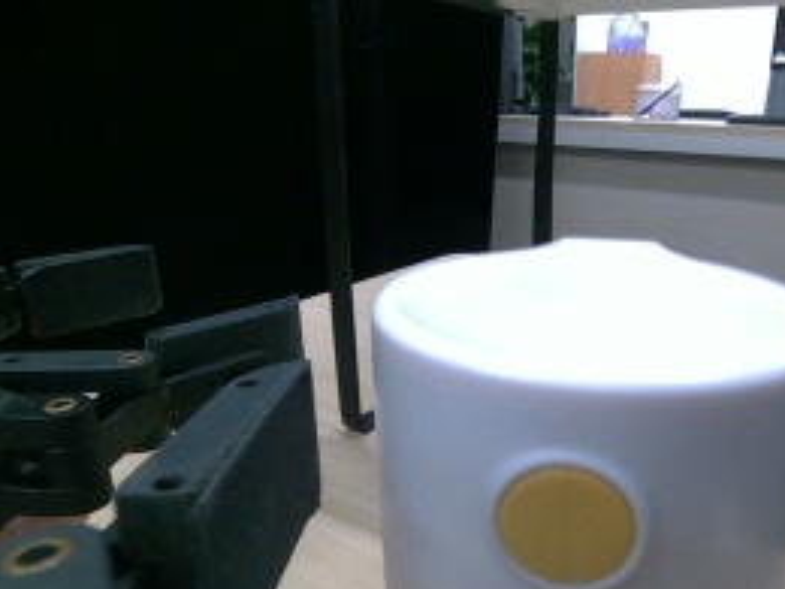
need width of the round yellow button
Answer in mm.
14 mm
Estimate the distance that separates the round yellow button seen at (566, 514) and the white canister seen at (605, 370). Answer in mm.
15 mm
